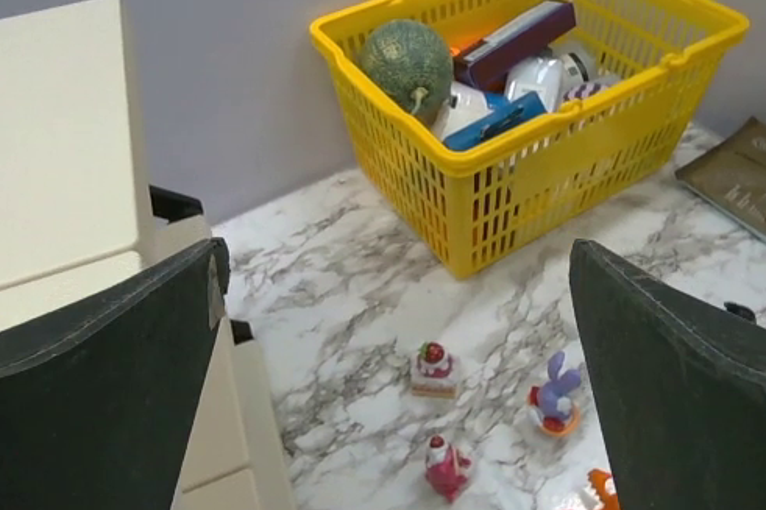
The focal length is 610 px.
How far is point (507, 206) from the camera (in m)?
0.685
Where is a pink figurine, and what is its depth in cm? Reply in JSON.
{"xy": [446, 468], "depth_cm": 54.5}
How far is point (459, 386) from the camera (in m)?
0.657
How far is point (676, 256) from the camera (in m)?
0.775
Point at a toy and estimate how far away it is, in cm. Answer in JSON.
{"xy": [554, 410], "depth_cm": 56.2}
